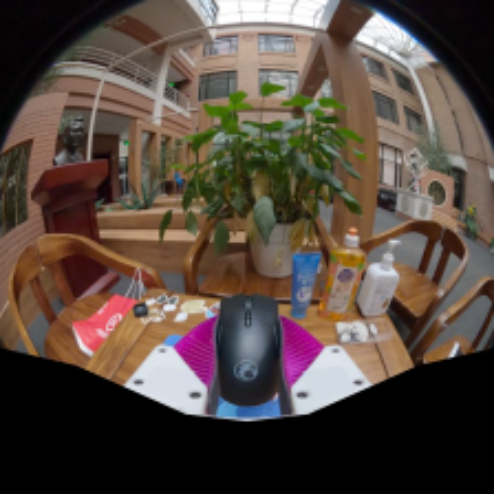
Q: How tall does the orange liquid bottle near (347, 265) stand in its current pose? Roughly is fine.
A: 0.20 meters
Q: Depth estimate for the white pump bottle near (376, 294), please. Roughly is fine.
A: 0.37 meters
